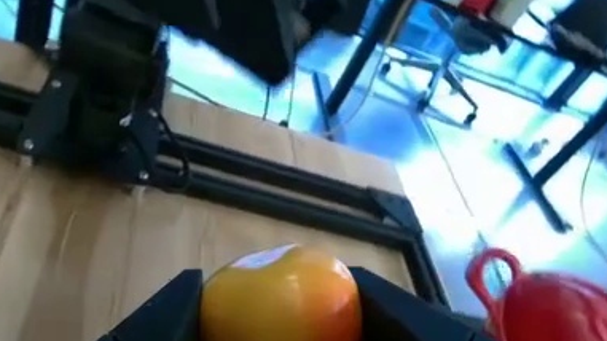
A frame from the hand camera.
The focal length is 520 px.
Estimate depth: the surface at 86,308. [meters] No need to be exact. Return JSON.
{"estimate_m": 0.4}
Is distance camera to the surface at 391,258 smaller than 0.4 m? Return JSON.
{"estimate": false}
Can you see whether the surface at 284,321 or the surface at 494,53 is farther from the camera? Return JSON.
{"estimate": "surface at 494,53"}
The surface at 553,172 is how far from the camera (meters)? No need to be exact. Return JSON.
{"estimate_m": 3.1}
the camera and the surface at 413,54 more than 2 m apart? Return JSON.
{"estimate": true}
What depth would a depth sensor at the camera report for the surface at 598,247 (meters)? No need to be exact. Return JSON.
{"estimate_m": 2.9}
